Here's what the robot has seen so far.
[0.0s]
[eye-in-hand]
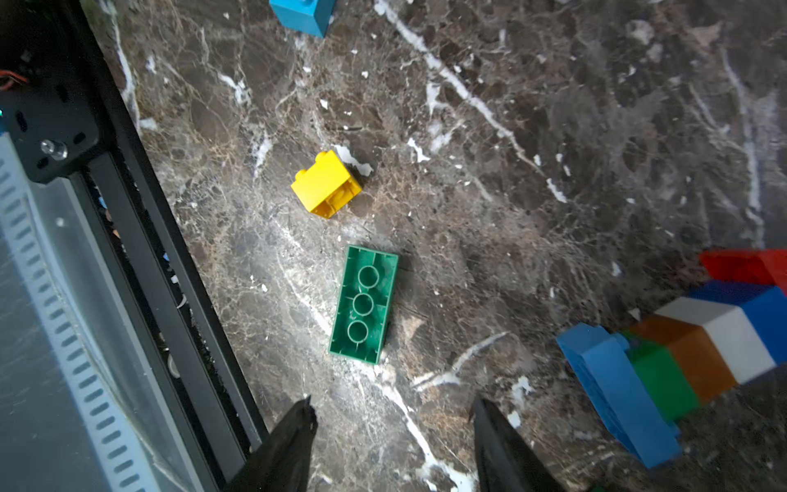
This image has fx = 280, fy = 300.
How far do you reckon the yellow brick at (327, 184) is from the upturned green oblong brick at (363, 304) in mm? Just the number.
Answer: 71
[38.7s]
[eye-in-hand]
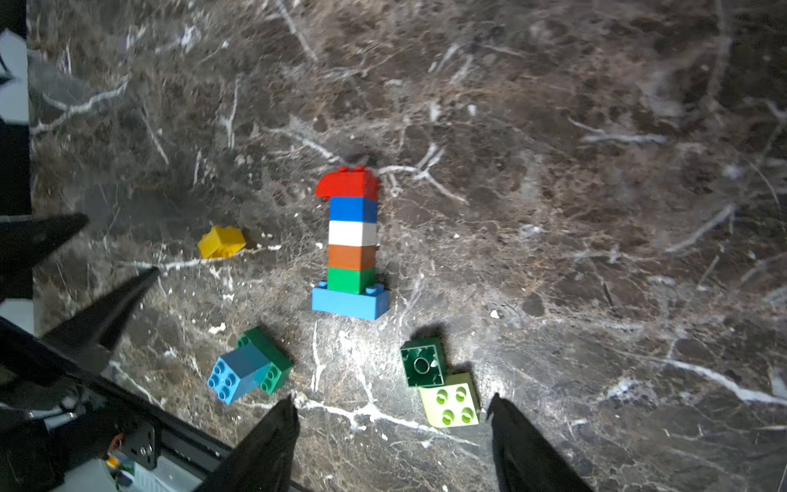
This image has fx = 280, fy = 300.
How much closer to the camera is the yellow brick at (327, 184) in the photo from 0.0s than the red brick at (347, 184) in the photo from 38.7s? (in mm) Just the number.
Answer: 74
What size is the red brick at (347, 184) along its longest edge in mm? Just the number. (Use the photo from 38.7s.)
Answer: 52
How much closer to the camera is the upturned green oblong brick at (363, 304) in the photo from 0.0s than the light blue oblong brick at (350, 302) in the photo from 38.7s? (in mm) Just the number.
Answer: 68
